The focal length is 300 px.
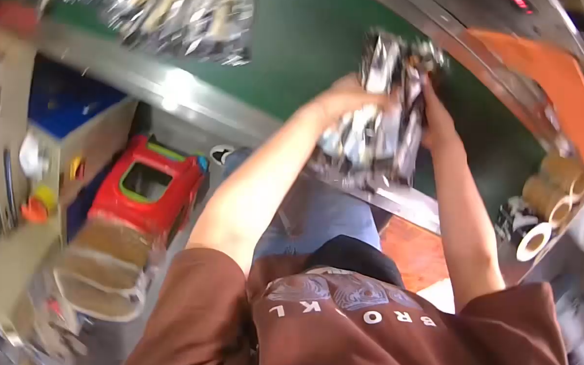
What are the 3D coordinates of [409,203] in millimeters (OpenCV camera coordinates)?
(284, 51, 687)

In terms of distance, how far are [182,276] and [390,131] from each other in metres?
0.343

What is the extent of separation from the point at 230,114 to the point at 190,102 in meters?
0.088

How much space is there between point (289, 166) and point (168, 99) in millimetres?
337

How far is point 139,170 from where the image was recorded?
1.371 metres

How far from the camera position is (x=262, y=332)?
0.692 feet

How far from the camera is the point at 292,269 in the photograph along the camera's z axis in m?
0.486

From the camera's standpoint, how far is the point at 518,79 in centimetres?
51.2

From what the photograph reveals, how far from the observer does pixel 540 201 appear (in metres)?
0.596

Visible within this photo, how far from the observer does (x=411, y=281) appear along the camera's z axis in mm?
832

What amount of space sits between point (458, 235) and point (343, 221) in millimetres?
291

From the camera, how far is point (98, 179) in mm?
936

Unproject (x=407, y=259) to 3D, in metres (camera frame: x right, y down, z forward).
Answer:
(0.318, 0.219, 0.773)

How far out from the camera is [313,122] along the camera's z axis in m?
0.390

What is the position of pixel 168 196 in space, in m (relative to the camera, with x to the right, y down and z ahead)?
(-0.463, 0.054, 1.056)

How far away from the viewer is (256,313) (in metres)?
0.239
